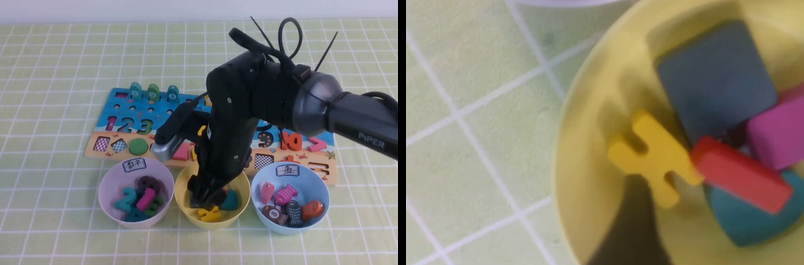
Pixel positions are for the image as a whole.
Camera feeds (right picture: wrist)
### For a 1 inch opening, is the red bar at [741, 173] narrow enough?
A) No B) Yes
B)

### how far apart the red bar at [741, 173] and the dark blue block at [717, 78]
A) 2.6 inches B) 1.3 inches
B)

